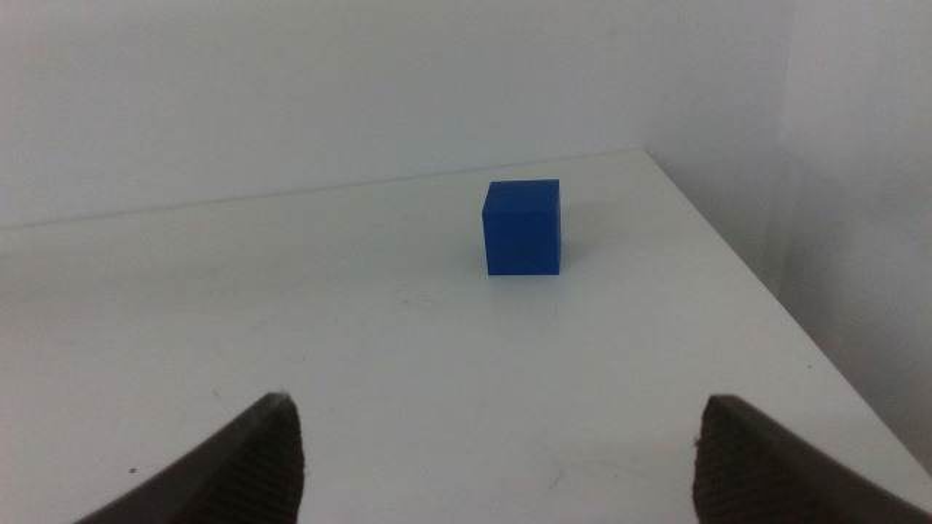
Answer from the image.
Input: To grab the square-edged blue cube, do I steer left or right? Reply in plain English.
Output: The side of the gripper that the square-edged blue cube is on is the right.
Input: how much further does the gripper need to advance to be level with the square-edged blue cube
Reply in plain English.
Output: The approach-axis offset between the TCP and the square-edged blue cube is 12.8 inches.
